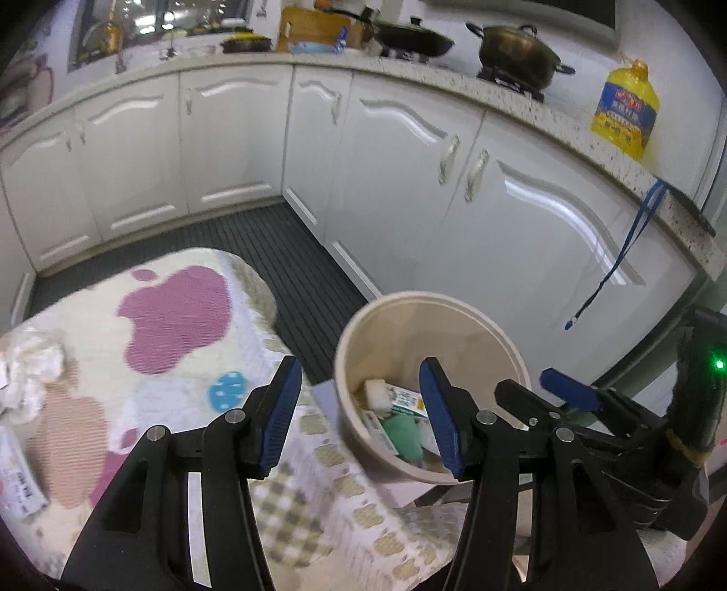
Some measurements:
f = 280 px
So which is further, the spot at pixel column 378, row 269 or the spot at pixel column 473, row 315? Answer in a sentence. Of the spot at pixel column 378, row 269 and the spot at pixel column 473, row 315, the more distant from the viewpoint is the spot at pixel column 378, row 269.
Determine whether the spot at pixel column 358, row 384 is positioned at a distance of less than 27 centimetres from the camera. Nope.
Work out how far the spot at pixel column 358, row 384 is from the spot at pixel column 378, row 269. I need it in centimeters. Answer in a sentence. The real-world distance between the spot at pixel column 358, row 384 and the spot at pixel column 378, row 269 is approximately 41.2 centimetres.
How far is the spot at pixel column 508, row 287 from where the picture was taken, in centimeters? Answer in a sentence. Seen from the camera, the spot at pixel column 508, row 287 lies at a depth of 47.3 centimetres.
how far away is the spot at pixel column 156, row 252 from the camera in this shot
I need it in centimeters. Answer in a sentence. By my estimate, the spot at pixel column 156, row 252 is 95.7 centimetres from the camera.
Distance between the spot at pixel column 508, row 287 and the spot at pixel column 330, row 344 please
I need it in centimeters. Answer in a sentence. The spot at pixel column 330, row 344 lies at a distance from the spot at pixel column 508, row 287 of about 54.3 centimetres.
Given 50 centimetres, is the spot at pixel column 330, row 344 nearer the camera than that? Nope.
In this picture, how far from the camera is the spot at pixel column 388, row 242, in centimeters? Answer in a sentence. Seen from the camera, the spot at pixel column 388, row 242 lies at a depth of 73.9 centimetres.
